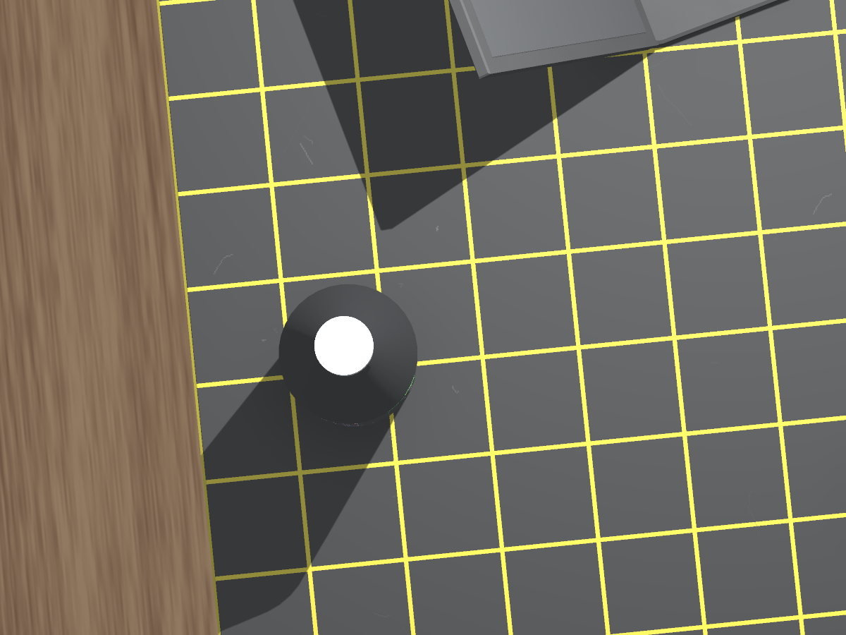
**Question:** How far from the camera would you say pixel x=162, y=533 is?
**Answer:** 9 feet.

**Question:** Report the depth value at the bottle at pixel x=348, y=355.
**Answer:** 5 feet.

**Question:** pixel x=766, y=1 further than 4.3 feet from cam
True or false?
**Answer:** True.

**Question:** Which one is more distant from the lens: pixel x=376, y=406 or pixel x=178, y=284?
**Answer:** Pixel x=178, y=284.

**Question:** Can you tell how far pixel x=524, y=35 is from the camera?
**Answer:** 6 feet.

